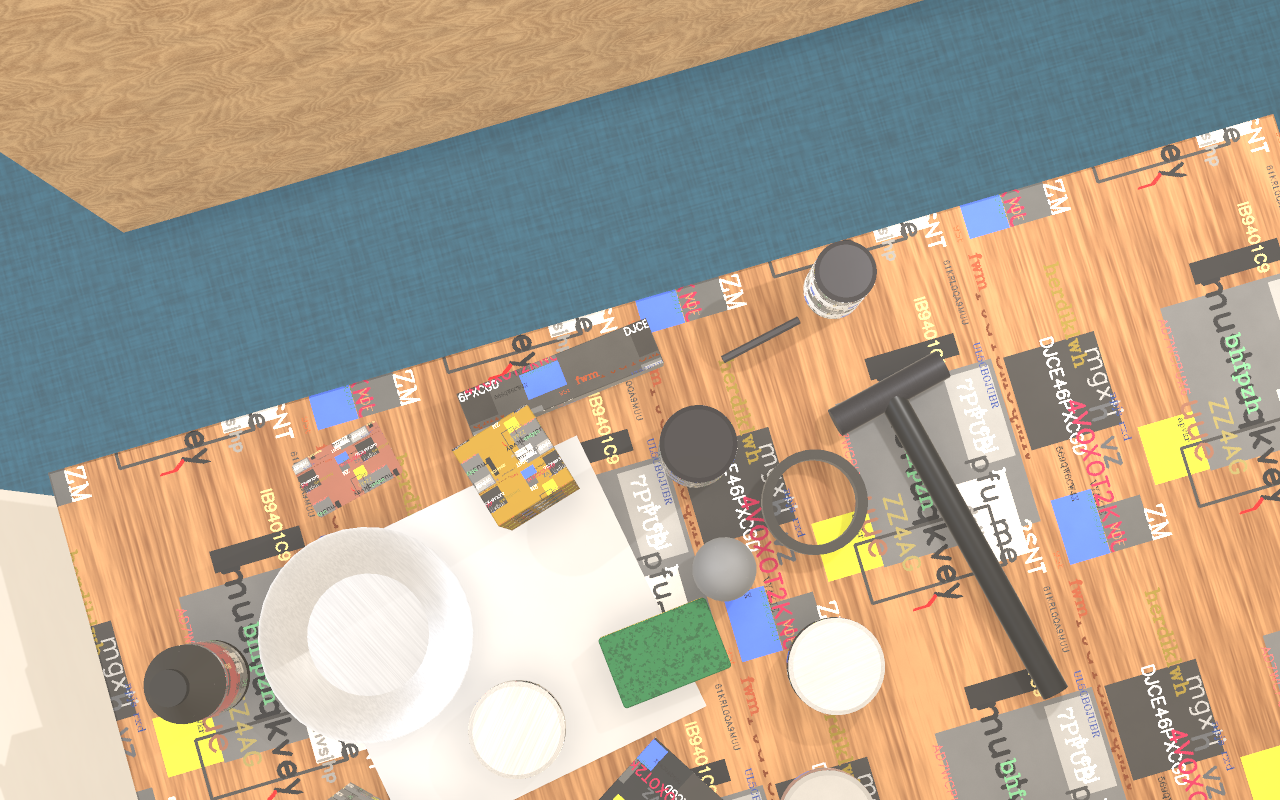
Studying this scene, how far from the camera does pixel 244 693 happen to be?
2.010m

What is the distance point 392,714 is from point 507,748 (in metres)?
0.109

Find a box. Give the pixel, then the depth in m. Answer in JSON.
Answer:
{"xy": [564, 376], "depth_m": 2.001}

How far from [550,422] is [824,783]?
40.1cm

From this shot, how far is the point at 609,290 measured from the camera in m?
2.806

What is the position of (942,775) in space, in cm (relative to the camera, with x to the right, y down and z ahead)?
(26.9, 33.4, 201.4)

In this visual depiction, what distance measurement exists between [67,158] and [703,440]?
0.845 m

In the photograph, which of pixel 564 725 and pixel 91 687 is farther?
pixel 91 687

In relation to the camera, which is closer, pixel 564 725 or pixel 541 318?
pixel 564 725

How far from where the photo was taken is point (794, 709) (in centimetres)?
201.8

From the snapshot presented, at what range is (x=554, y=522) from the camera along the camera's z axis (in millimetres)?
2027

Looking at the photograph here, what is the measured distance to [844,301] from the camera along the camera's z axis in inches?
75.34

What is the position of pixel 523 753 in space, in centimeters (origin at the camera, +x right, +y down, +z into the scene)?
(-10.2, 30.8, 197.8)

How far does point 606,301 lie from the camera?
9.204ft

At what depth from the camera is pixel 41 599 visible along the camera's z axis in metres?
2.175

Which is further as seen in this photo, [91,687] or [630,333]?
[91,687]

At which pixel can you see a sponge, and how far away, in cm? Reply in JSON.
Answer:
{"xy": [664, 652], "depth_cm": 199.3}

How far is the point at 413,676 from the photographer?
2.013 m

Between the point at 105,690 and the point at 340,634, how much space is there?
42.1 cm
